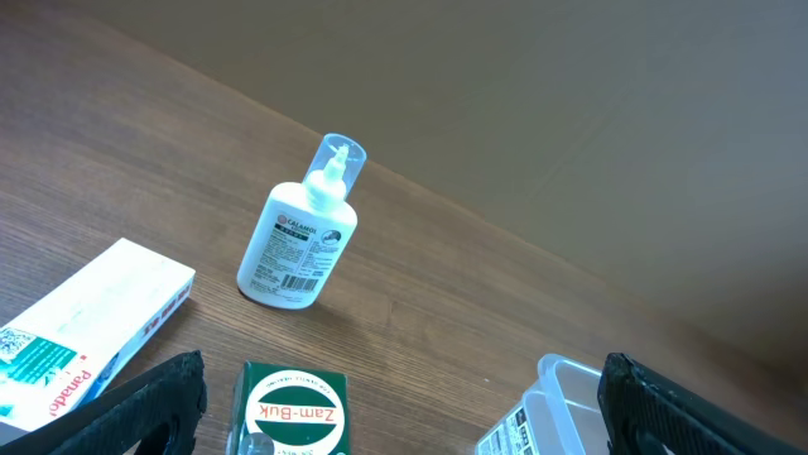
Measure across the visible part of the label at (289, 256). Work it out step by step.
Real size: about 4.9 cm
Edge pixels: (265, 247), (328, 272)
Size in the image = sqrt((328 - 265)^2 + (272 - 247)^2) = 68 px
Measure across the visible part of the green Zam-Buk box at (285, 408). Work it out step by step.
Real size: about 6.4 cm
Edge pixels: (234, 408), (347, 408)
Size in the image = 347 - 234 = 113 px
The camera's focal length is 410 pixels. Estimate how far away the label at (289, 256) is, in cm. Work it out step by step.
Depth = focal length * real size / size in the image = 410 * 4.9 / 68 = 29.5 cm
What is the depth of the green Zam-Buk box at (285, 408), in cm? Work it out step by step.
Depth = focal length * real size / size in the image = 410 * 6.4 / 113 = 23.2 cm
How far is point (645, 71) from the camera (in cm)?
53.3
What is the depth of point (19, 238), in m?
0.26
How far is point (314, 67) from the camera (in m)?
0.55
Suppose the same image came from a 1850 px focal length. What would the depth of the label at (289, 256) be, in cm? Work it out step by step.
Depth = focal length * real size / size in the image = 1850 * 4.9 / 68 = 133.3 cm
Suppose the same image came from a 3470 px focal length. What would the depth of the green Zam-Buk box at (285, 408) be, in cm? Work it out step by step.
Depth = focal length * real size / size in the image = 3470 * 6.4 / 113 = 196.5 cm
